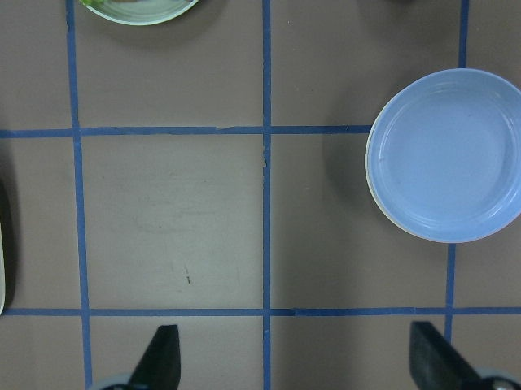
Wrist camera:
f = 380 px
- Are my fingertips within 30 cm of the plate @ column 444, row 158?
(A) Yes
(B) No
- (B)
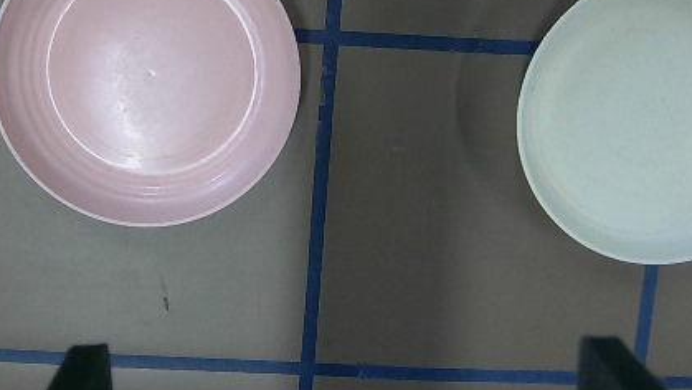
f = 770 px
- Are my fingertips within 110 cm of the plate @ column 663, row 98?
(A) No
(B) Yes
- (B)
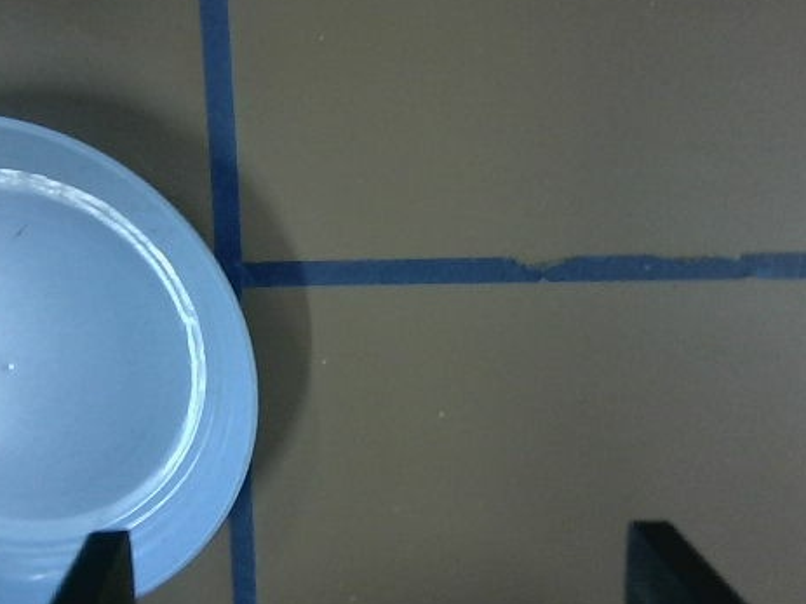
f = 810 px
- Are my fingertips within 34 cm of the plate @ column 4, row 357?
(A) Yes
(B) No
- (A)
